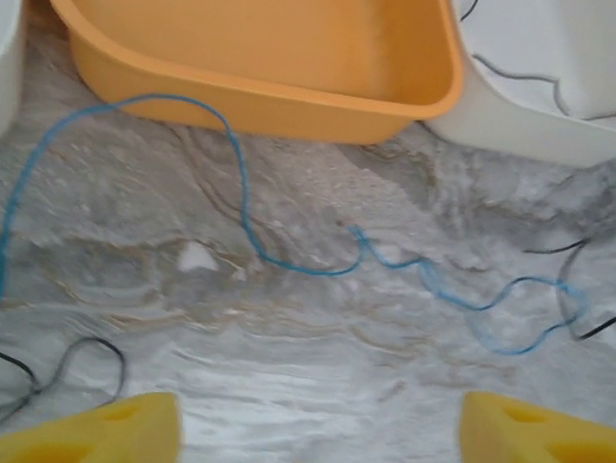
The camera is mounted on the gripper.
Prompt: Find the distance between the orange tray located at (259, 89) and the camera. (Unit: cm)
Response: 23.5 centimeters.

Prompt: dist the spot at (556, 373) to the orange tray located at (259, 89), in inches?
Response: 12.3 inches.

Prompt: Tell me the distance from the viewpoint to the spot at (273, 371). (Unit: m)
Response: 0.264 meters.

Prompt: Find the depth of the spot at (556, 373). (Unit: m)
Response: 0.358 meters.

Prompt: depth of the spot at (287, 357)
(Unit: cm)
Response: 27.0 centimeters.

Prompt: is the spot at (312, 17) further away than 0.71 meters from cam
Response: No.

